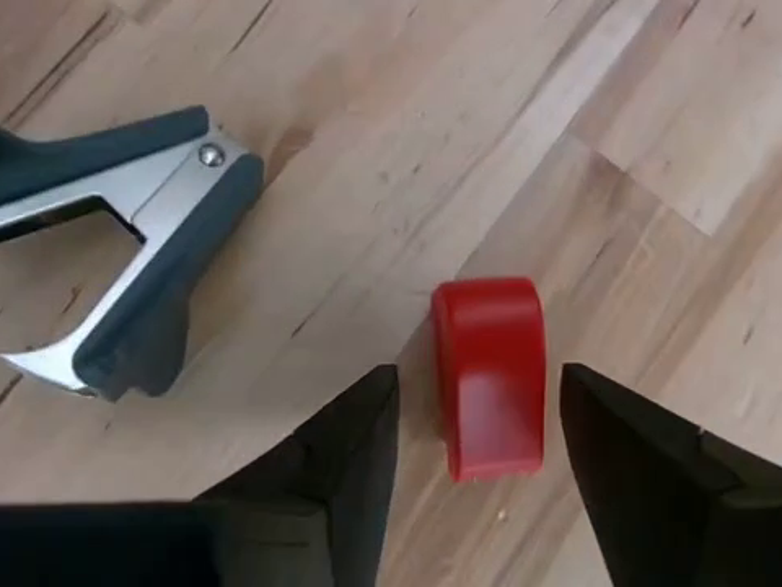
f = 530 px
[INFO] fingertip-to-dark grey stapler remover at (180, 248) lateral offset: 5.8 centimeters to the left
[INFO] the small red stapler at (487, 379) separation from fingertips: 1.3 centimeters
